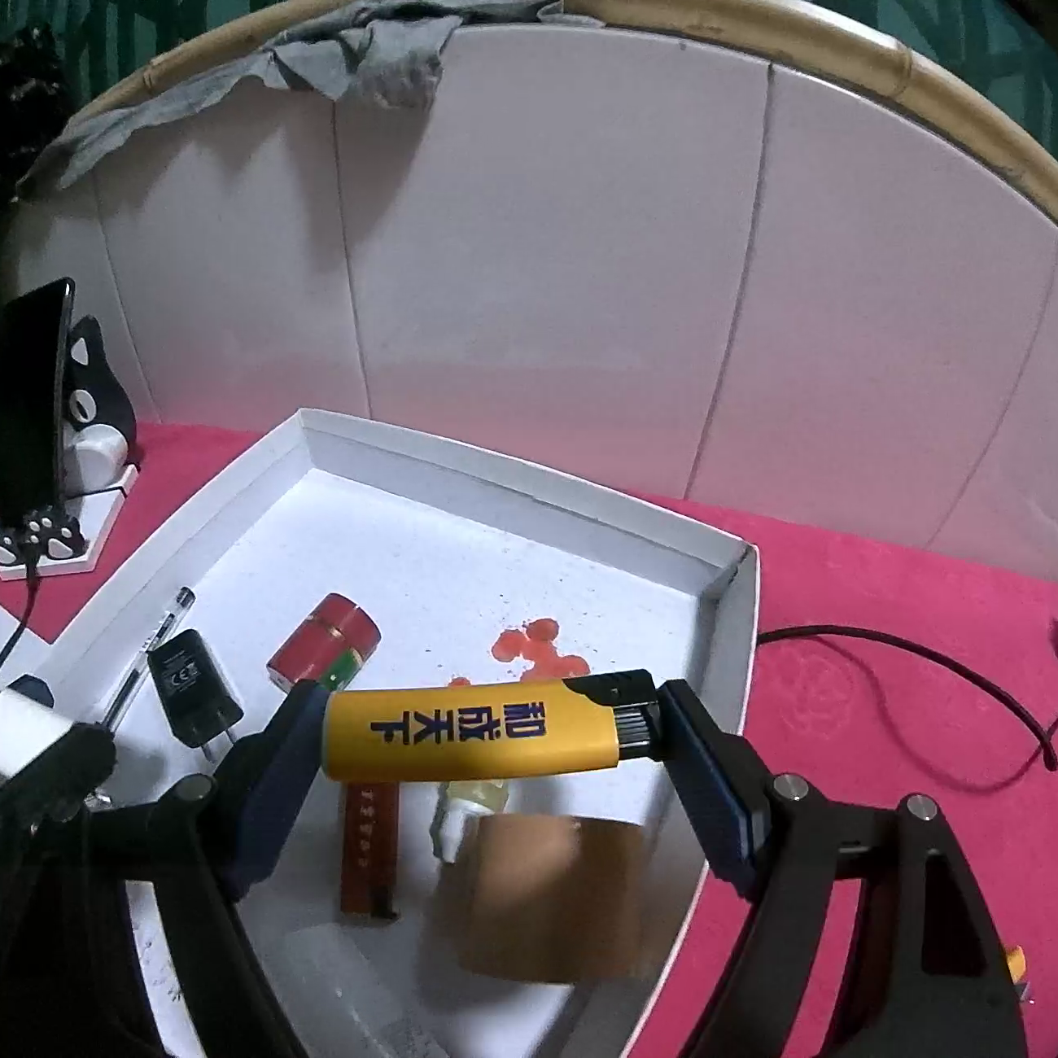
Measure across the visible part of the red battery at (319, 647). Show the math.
Real size: about 2.8 cm
Opposite edges: (297, 628), (353, 677)
Size in pixels = sqrt((353 - 297)^2 + (677 - 628)^2) = 74 px
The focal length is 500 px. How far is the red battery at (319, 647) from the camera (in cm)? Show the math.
Distance from the camera = focal length * real size / size in pixels = 500 * 2.8 / 74 = 18.9 cm
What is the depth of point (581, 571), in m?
0.24
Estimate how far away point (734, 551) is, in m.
0.20
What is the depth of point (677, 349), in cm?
22.1
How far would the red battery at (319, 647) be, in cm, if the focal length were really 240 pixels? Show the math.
Distance from the camera = focal length * real size / size in pixels = 240 * 2.8 / 74 = 9.1 cm
